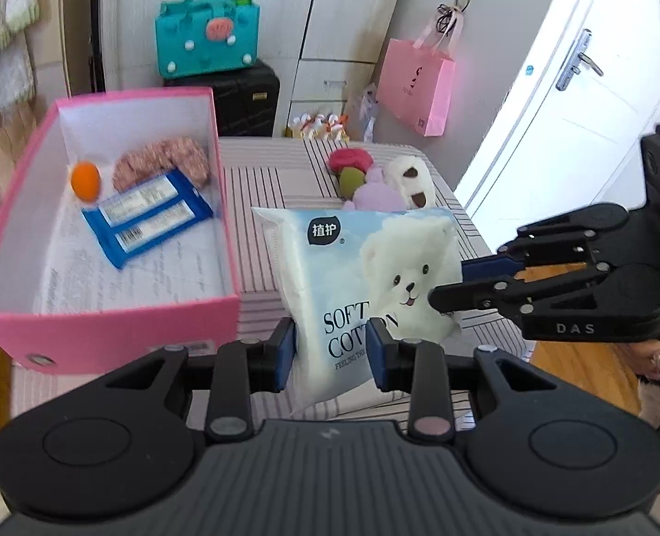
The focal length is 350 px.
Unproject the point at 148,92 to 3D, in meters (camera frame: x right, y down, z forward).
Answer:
(-0.211, -0.199, 0.324)

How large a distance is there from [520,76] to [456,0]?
37.2cm

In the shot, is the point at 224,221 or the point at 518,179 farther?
the point at 518,179

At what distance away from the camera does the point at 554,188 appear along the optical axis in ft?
3.77

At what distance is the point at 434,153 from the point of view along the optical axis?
1.07m

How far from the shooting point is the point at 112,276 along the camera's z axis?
11.58 inches

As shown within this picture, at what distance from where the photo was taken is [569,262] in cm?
19.2

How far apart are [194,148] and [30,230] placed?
216 mm

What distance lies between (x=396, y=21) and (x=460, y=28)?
37.2 cm

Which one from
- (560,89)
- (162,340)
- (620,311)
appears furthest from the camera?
(560,89)

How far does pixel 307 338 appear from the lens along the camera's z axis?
0.15m

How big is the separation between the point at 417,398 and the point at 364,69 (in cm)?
143.4

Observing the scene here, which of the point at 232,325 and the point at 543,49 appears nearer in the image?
the point at 232,325

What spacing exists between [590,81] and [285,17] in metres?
1.02

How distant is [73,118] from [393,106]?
3.338 ft

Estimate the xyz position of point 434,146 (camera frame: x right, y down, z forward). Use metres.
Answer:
(0.345, -0.397, 1.060)

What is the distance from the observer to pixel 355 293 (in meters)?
0.17

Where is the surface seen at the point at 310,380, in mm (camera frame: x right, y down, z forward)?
(-8, 49, 146)

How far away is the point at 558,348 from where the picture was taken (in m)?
1.21

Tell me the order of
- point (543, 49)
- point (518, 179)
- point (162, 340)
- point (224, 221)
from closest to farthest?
point (162, 340) → point (224, 221) → point (543, 49) → point (518, 179)

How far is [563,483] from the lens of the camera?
39 mm

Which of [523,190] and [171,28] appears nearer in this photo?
[171,28]

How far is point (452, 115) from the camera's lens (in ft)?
3.11
